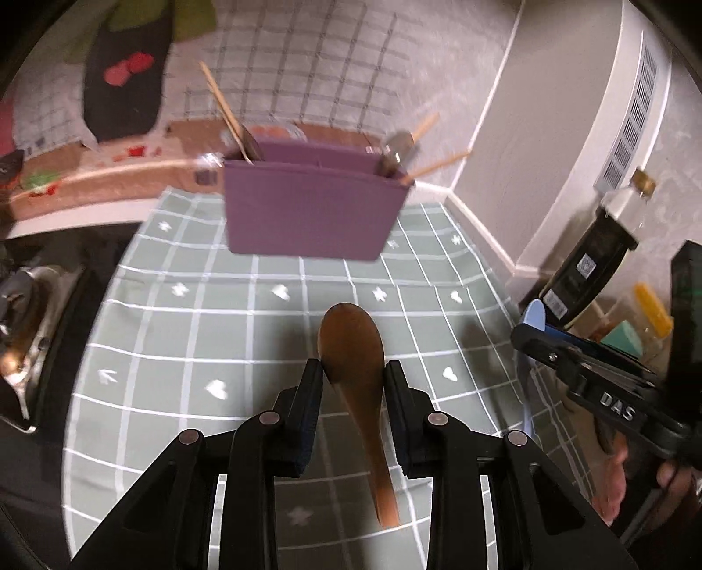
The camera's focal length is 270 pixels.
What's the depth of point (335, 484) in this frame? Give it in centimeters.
14.5cm

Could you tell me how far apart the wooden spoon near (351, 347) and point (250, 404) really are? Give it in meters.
0.104m

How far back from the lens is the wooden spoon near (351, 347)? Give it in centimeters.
12.0cm

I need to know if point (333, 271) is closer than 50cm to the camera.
yes

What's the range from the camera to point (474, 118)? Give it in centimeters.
32.6cm

